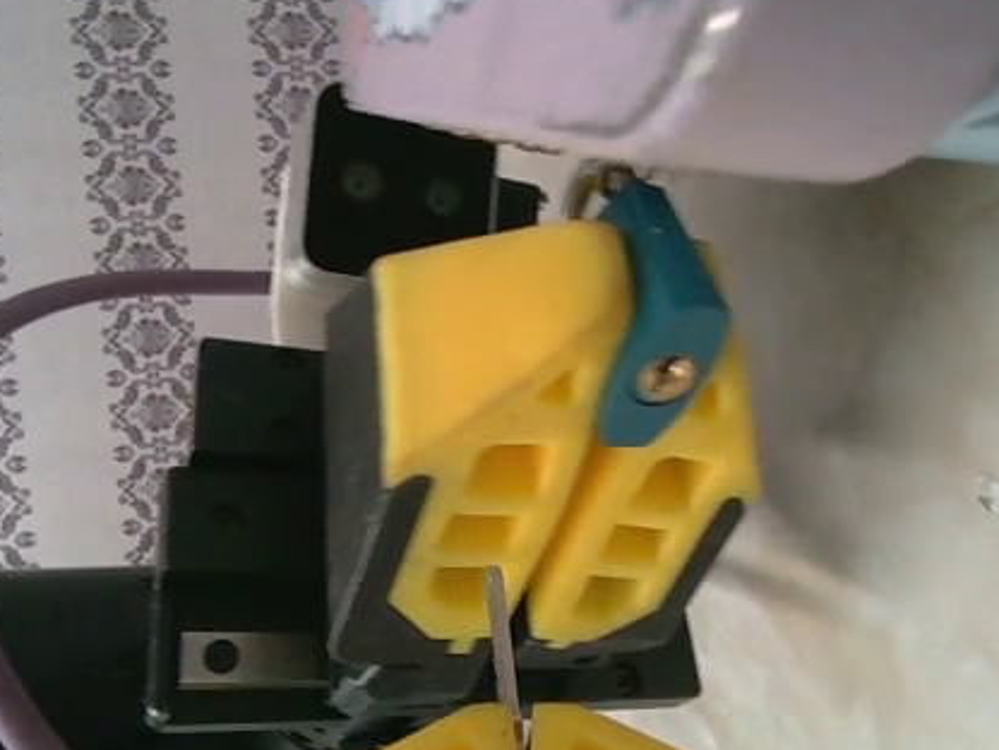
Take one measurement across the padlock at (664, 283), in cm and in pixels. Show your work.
Actual size: about 2.9 cm
Opposite edges: (663, 432), (666, 199)
Size in pixels = sqrt((666 - 663)^2 + (432 - 199)^2) = 233 px
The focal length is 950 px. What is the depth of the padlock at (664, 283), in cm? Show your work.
Depth = focal length * actual size / size in pixels = 950 * 2.9 / 233 = 11.8 cm
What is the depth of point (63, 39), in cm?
71.7
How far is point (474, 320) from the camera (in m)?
0.120
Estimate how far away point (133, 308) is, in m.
0.739
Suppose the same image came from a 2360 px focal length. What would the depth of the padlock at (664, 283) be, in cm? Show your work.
Depth = focal length * actual size / size in pixels = 2360 * 2.9 / 233 = 29.4 cm
